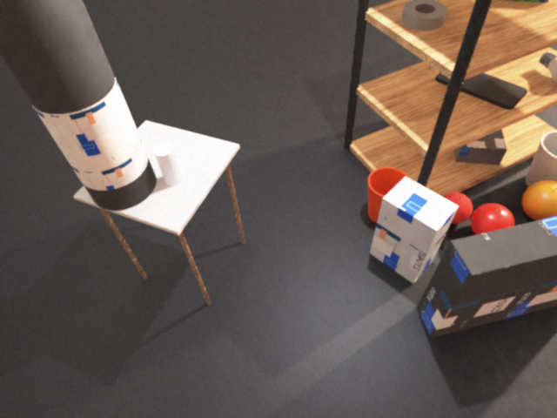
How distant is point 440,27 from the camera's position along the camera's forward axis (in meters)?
0.633

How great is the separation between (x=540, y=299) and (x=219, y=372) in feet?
1.668

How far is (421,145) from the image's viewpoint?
2.236ft

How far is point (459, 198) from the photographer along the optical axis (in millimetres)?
741

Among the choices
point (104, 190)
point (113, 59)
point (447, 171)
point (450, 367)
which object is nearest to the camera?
point (104, 190)

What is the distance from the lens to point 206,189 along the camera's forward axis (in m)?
0.534

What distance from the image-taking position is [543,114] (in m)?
0.963

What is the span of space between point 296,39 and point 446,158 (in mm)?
643

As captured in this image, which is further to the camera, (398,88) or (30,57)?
(398,88)

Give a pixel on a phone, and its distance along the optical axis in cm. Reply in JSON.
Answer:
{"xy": [490, 90], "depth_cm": 75.6}

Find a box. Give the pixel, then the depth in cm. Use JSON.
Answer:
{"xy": [411, 228], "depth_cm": 61.2}

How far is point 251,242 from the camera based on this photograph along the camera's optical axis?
2.530ft

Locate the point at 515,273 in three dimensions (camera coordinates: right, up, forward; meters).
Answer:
(0.302, -0.082, 0.506)

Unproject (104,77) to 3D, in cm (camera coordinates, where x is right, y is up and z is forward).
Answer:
(-17.7, 13.4, 40.6)

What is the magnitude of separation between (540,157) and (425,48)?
0.357 m

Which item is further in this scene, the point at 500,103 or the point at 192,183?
the point at 500,103

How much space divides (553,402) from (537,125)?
62.2 centimetres

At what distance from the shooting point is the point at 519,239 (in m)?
0.508

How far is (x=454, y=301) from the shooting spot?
0.536 metres
